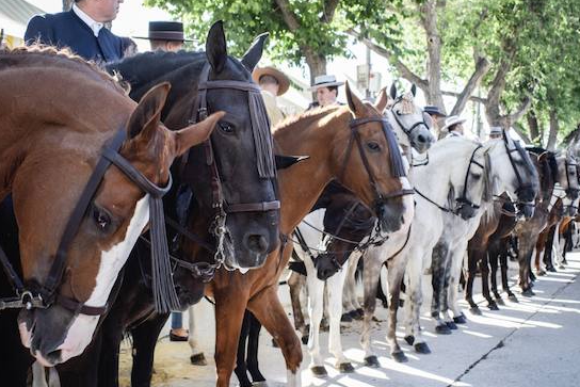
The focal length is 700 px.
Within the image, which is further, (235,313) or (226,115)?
(235,313)

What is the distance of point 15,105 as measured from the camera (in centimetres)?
245

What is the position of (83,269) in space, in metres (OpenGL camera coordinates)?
(-0.69, -0.25, -2.31)

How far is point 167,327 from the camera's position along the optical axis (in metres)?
8.87

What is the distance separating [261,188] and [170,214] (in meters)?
0.56

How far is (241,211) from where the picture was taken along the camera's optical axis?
3601 mm

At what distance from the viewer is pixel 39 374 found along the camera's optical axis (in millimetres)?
5423

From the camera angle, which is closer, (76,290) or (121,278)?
(76,290)

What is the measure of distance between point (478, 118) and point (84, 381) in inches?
1548

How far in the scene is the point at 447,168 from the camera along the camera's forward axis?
9454 millimetres

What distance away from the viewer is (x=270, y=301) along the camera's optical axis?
527 cm

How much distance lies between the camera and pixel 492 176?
1013 centimetres

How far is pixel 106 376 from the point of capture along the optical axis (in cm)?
389

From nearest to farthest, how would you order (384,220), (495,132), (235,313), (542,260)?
1. (235,313)
2. (384,220)
3. (495,132)
4. (542,260)

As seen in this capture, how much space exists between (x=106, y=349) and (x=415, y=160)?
6287 millimetres

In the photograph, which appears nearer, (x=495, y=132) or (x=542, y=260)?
(x=495, y=132)

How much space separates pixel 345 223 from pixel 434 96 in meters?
13.5

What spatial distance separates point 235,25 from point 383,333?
5.61 metres

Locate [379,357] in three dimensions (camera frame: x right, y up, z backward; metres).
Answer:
(1.01, -1.86, -7.94)

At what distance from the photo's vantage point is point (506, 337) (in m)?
9.10

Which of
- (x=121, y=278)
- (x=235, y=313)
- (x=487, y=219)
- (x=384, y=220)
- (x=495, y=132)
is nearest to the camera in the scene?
(x=121, y=278)

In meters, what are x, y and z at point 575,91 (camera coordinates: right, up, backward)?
(12.03, 4.32, -29.31)

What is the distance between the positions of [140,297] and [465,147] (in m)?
6.88
